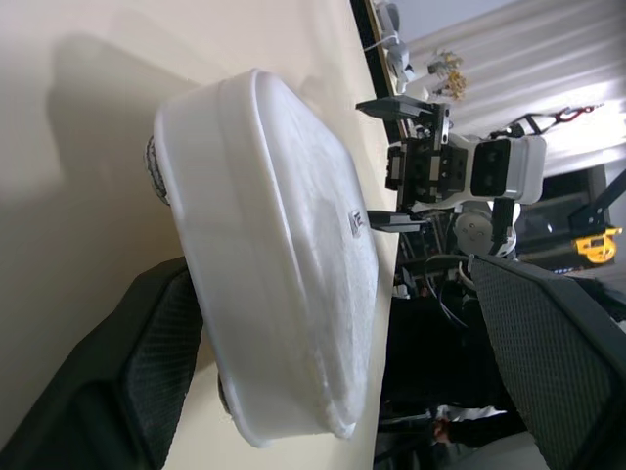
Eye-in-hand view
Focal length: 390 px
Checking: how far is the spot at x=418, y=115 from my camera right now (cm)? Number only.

28.3

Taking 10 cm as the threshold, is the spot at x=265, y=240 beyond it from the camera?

no

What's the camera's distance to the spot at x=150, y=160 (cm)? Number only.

7.7

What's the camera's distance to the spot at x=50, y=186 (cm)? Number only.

8.0

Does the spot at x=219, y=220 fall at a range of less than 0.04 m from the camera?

no

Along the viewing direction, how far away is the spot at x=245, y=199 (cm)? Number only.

6.9

